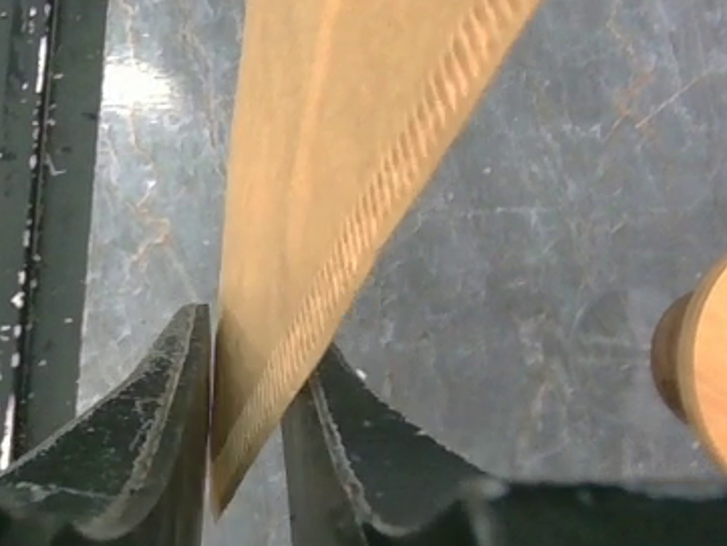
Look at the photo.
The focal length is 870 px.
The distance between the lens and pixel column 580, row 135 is 20in.
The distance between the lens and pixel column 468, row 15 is 3in.
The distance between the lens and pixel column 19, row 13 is 18in.
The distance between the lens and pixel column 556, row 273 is 20in.
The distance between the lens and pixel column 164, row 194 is 18in.
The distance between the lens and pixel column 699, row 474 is 20in.
